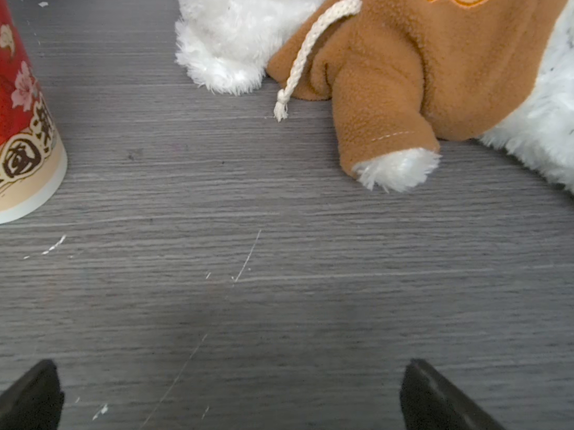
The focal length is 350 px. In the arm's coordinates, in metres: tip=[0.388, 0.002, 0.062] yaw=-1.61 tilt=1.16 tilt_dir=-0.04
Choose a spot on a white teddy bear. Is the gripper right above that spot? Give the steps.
White teddy bear: at (405, 22)
Spot straight below the gripper: (238, 408)
Error right in the image ~ 0.078 m
Error up in the image ~ 0.139 m
Image right, in the arm's axes = (cos(yaw), sin(yaw)) = (cos(-1.61), sin(-1.61)) = (-0.039, -0.999)
Image up, in the arm's axes = (-sin(yaw), cos(yaw)) = (0.999, -0.039)
Move = error right * image right + error up * image up = 0.078 * (-0.039, -0.999) + 0.139 * (0.999, -0.039) = (0.136, -0.083) m
Goal = tip + move = (0.388, 0.002) + (0.136, -0.083) = (0.524, -0.081) m
Length of the move = sqrt(0.136**2 + (-0.083)**2) = 0.159 m
Lined up (within 0.02 m)? 0.159 >= 0.02, so no
